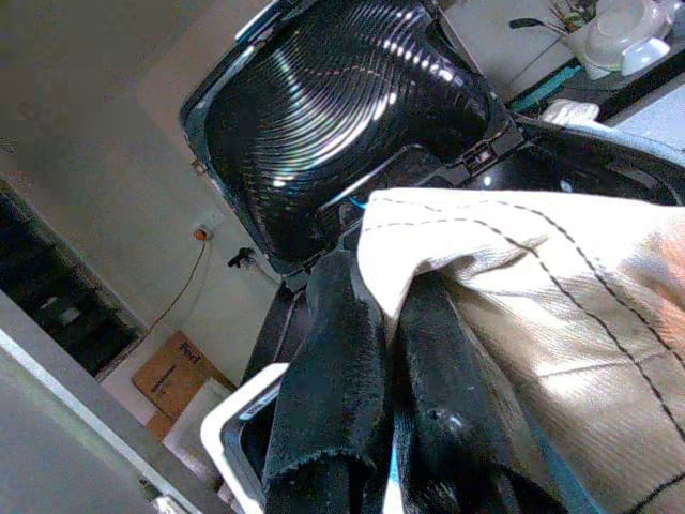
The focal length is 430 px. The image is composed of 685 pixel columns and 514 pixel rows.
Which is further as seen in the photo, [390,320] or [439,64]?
[439,64]

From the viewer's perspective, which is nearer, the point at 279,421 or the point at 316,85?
the point at 279,421

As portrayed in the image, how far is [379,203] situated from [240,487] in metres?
0.128

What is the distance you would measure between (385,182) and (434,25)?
23.5 cm

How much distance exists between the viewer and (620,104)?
0.981 meters

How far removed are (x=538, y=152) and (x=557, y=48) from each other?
0.853m

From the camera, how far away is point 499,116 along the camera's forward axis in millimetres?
665

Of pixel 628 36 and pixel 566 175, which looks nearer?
pixel 566 175

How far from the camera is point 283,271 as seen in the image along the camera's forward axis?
2.513 feet

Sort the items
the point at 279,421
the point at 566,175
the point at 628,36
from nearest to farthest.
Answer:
the point at 279,421
the point at 566,175
the point at 628,36

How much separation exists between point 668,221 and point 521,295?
1.07 inches

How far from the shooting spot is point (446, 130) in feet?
2.217

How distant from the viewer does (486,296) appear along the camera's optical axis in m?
0.077

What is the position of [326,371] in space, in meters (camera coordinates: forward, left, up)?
(0.061, 0.002, -0.017)

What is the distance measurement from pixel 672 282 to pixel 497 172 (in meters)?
0.650

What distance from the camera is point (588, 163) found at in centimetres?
50.5

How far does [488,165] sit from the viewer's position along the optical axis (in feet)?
2.263

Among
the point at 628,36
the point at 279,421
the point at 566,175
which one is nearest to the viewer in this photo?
the point at 279,421

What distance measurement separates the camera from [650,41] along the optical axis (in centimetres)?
97.4

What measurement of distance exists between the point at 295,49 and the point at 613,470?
67.9 centimetres

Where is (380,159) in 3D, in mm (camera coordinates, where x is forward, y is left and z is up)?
(691, -61, 146)

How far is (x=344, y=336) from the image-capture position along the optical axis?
0.213 ft

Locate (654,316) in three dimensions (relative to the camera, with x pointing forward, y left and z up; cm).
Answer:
(7.2, -5.2, -1.1)
